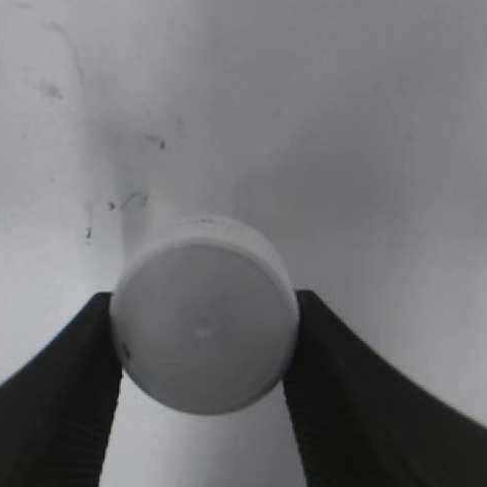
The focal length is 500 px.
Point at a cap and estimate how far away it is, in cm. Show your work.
Pixel: (204, 316)
Edge pixels: (144, 248), (270, 389)
Size in pixels = √((270 - 144)² + (389 - 248)²) = 189 px
Actual size ≈ 4.0 cm
Depth = focal length × actual size / size in pixels = 500 × 4.0 / 189 = 10.6 cm
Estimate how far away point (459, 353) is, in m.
0.145
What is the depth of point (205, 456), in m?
0.163
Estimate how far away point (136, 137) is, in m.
0.126
